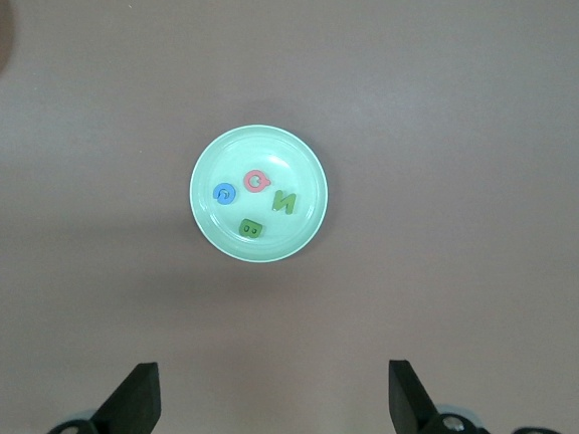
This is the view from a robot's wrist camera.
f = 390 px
### Distance of the green plate seen at column 304, row 160 from camera < 100 cm? (yes/no)
yes

### What is the depth value of pixel column 521, row 281?
Looks like 58.3 cm.

### So how far away from us is pixel column 558, row 94 in this picture?
About 54.1 cm.

### Estimate, in the real 3D scene, the distance from the green plate seen at column 304, row 160 to pixel column 521, row 281.
I get 38.2 cm.

